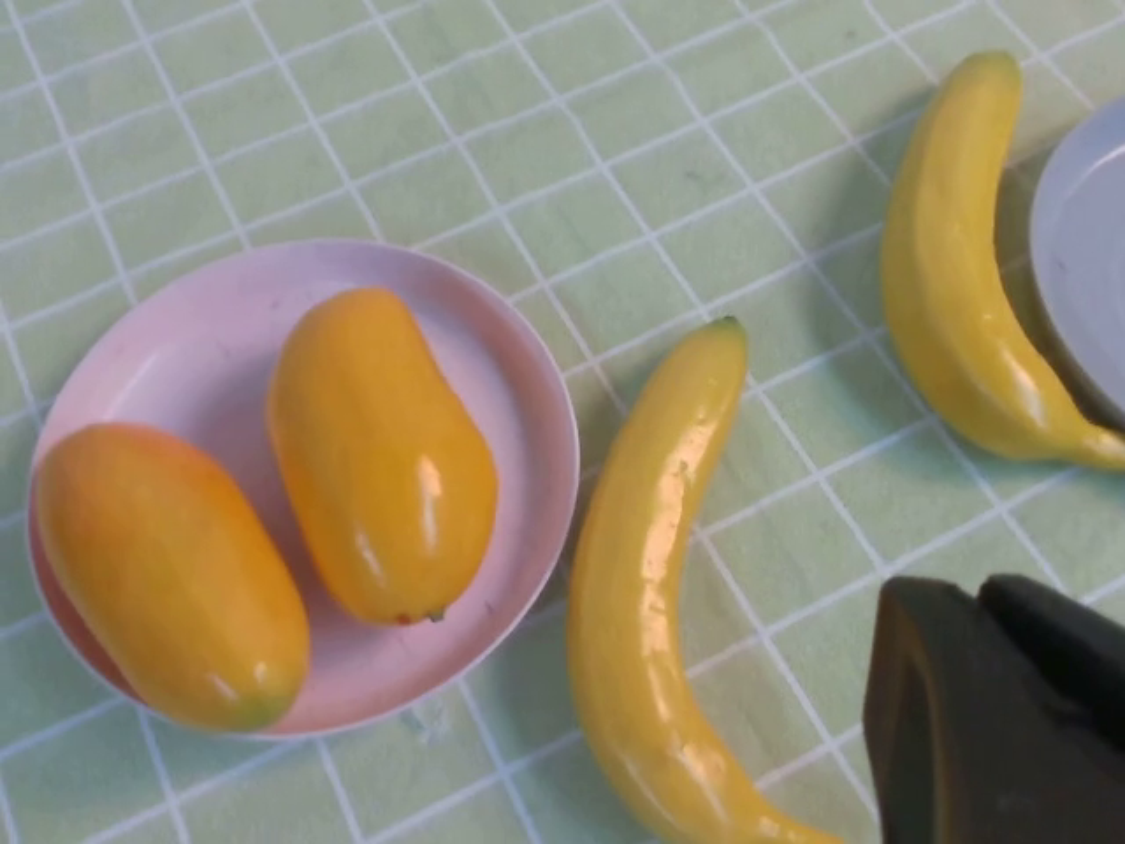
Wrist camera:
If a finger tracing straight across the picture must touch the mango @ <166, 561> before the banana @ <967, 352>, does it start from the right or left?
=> left
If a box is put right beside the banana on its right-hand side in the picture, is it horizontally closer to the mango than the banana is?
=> no
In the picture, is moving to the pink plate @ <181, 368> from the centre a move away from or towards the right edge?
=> away from
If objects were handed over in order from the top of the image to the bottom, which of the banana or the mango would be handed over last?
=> the mango
